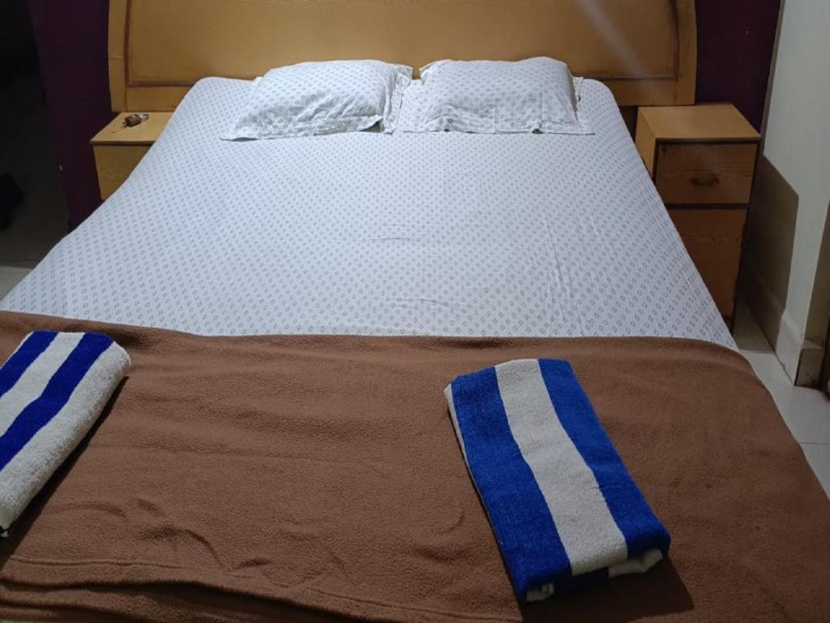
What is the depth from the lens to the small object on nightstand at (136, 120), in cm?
282.6
